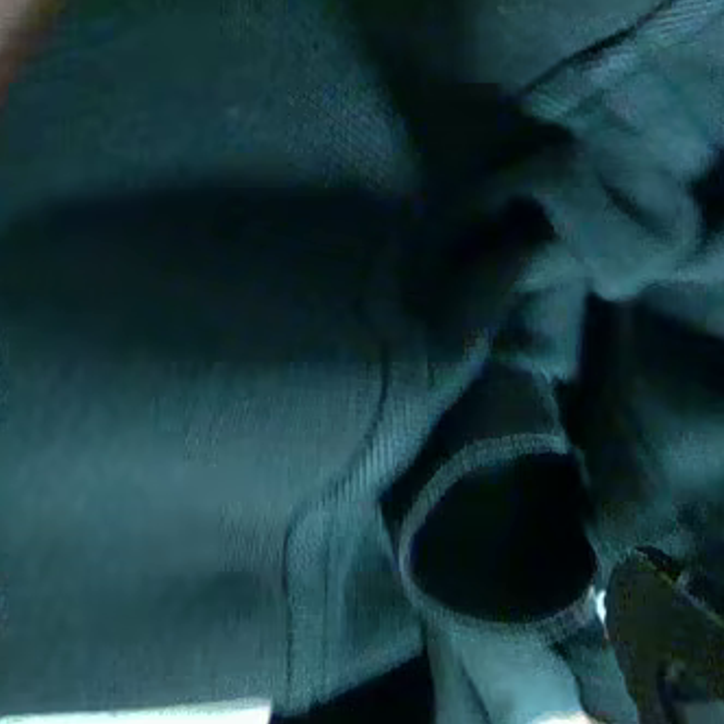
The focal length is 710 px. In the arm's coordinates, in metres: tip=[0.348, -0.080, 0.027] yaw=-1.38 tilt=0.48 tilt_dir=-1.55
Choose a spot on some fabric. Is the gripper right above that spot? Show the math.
Fabric: at (415, 315)
Spot straight below the gripper: (230, 498)
Offset right in the picture ≈ 0.031 m
Offset up in the picture ≈ 0.025 m
Picture right, in the arm's axes = (cos(yaw), sin(yaw)) = (cos(-1.38), sin(-1.38)) = (0.190, -0.982)
Picture up, in the arm's axes = (-sin(yaw), cos(yaw)) = (0.982, 0.190)
Move = offset right × picture right + offset up × picture up = 0.031 × (0.190, -0.982) + 0.025 × (0.982, 0.190) = (0.030, -0.026) m
Goal = tip + move = (0.348, -0.080) + (0.030, -0.026) = (0.378, -0.106) m
Distance to move = √(0.030² + (-0.026)²) = 0.040 m
Lined up (within 0.02 m)? 0.040 ≥ 0.02, so no
